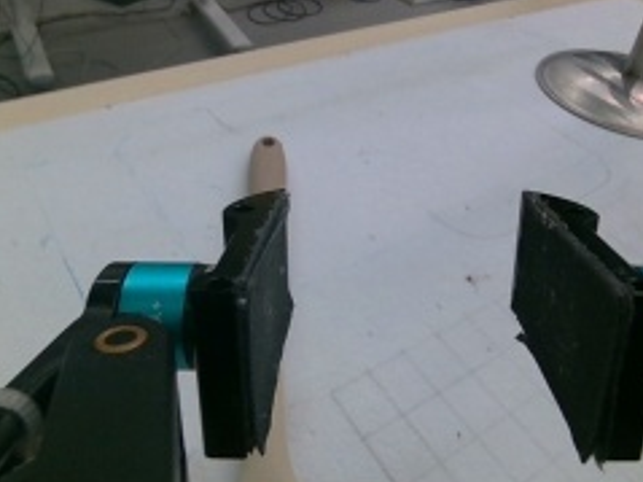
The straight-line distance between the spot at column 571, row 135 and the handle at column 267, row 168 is 226 millimeters.
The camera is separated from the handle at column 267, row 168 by 333 millimeters.
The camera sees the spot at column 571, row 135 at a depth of 409 millimeters.
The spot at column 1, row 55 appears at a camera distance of 1661 millimeters.
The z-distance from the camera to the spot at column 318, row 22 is 2028 millimeters.
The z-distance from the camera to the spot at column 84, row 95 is 401 millimeters.
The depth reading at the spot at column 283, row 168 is 340 millimeters.
